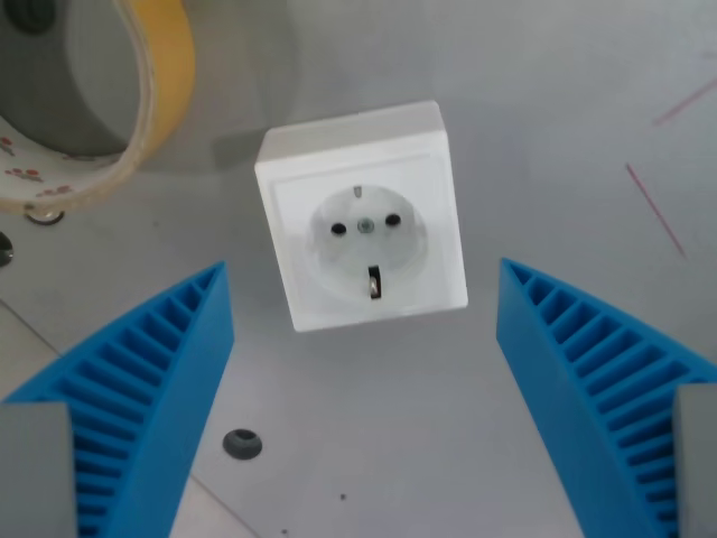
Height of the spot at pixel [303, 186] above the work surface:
4.6 cm
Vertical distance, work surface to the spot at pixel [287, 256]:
4.6 cm
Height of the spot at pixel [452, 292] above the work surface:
4.7 cm
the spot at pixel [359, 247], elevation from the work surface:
3.2 cm
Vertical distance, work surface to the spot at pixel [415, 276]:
4.8 cm
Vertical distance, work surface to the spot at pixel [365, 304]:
4.7 cm
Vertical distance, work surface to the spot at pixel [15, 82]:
0.0 cm
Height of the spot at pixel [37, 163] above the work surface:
1.9 cm
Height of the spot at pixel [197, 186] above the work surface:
0.0 cm
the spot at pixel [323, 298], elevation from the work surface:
4.7 cm
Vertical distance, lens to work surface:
25.4 cm
